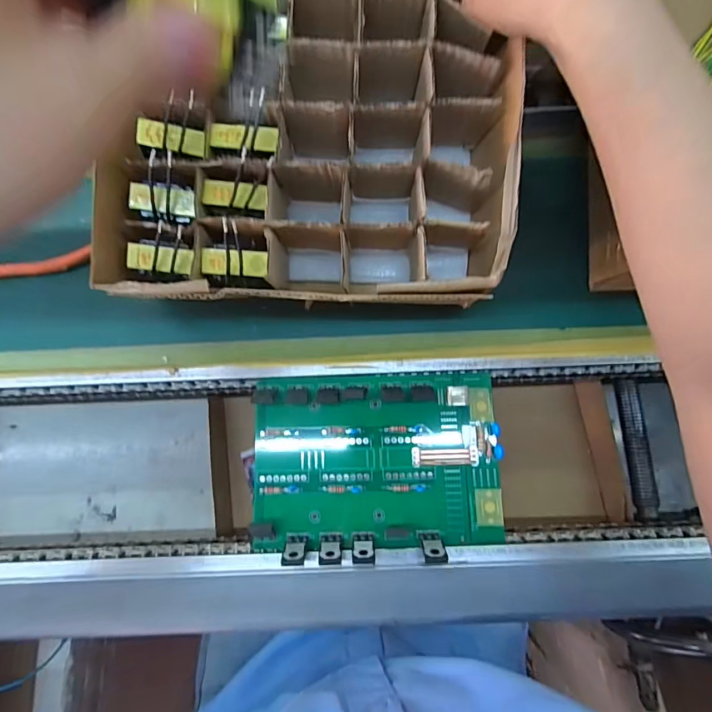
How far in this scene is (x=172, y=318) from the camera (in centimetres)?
32.2

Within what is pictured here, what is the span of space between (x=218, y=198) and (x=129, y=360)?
0.140 metres

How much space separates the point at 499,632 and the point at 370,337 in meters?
0.350

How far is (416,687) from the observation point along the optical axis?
0.255m

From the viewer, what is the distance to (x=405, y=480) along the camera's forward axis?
30.8 centimetres

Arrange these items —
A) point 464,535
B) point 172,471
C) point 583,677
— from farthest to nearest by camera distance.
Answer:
point 583,677
point 172,471
point 464,535

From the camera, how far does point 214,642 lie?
44.2cm

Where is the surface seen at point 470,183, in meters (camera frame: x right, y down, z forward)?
(0.073, -0.110, 0.269)

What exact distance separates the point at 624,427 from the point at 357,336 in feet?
0.876

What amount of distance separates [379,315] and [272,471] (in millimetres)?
142

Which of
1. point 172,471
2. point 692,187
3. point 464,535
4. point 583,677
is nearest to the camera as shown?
point 692,187

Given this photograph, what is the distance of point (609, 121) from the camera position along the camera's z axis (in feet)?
0.687

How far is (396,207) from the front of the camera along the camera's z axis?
0.336m

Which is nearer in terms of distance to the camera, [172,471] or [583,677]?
[172,471]

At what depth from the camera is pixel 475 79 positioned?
0.276 m

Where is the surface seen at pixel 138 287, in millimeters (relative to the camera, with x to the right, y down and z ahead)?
(-134, -42, 261)

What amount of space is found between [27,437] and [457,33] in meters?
0.514

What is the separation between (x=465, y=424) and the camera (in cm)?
31.5

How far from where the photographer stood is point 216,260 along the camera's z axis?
27.7cm

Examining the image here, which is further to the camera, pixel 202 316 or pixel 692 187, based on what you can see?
pixel 202 316

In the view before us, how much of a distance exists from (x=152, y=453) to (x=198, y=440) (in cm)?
5.0

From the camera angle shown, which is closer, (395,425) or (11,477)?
(395,425)

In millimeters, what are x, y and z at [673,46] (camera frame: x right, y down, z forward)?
(144, -141, 192)
